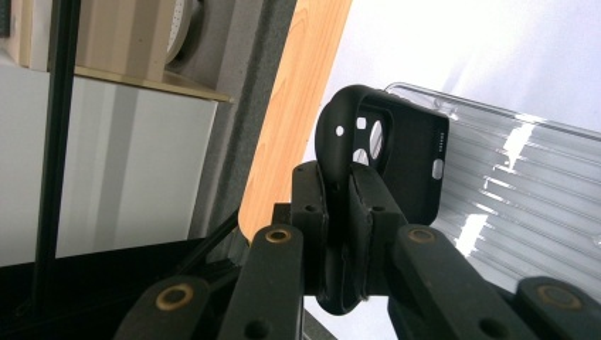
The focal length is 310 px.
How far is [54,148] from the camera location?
2.499 feet

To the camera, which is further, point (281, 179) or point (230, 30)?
point (230, 30)

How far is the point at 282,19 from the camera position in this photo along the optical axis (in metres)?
1.224

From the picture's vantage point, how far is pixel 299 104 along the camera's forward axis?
345 millimetres

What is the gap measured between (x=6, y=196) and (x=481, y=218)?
1.299 metres

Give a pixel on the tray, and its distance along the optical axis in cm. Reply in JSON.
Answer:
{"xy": [523, 184], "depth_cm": 20.2}

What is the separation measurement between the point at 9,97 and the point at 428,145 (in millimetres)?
1174

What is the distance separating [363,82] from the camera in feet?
0.929

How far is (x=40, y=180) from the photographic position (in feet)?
3.318

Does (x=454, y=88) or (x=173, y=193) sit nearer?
(x=454, y=88)

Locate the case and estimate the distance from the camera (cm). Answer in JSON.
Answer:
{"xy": [396, 142], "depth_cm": 15.9}

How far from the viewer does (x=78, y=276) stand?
3.205 ft

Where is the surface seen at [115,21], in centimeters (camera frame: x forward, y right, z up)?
(102.0, -62.2, 49.4)

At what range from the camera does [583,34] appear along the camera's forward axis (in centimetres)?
18.5

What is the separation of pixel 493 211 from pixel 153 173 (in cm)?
131.3

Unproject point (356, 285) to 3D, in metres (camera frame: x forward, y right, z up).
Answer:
(0.082, 0.015, -0.031)

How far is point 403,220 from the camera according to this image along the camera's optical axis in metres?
0.076

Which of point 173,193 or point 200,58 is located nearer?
point 173,193

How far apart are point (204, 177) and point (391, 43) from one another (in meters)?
1.329
